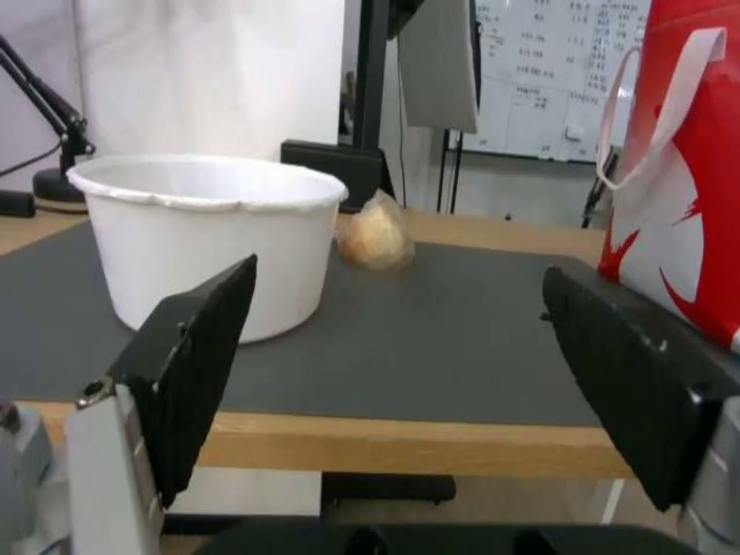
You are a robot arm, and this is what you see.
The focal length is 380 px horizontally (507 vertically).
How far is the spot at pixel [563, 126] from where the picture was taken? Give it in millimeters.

2857 mm.

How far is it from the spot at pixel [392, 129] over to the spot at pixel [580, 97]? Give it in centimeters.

142.2 cm.

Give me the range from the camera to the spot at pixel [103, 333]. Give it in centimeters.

30.8 cm.

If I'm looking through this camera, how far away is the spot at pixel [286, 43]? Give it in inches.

31.2 in.

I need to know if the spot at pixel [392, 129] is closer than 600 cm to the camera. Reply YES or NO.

YES.

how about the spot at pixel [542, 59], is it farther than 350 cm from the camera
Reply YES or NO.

NO.

